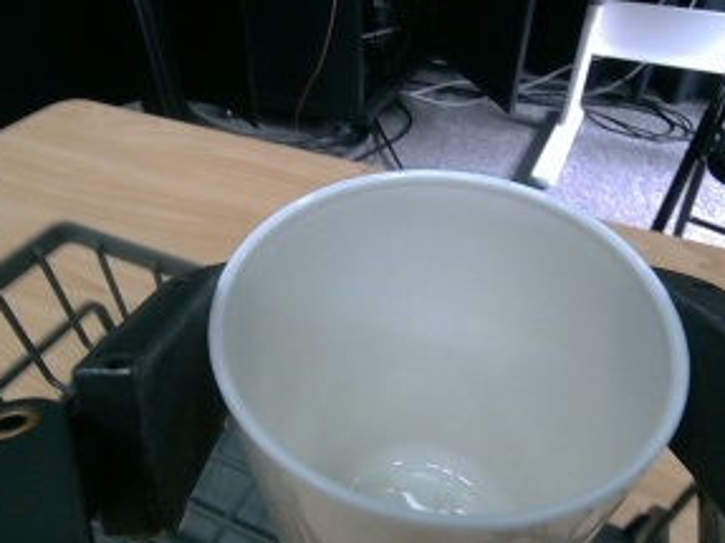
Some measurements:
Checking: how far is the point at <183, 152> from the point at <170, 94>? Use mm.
1064 mm
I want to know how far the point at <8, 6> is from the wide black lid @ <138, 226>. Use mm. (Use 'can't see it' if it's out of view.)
can't see it
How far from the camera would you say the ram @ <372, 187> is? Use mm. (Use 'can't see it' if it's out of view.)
can't see it
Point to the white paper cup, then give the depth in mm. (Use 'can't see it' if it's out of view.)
<448, 362>, 131 mm
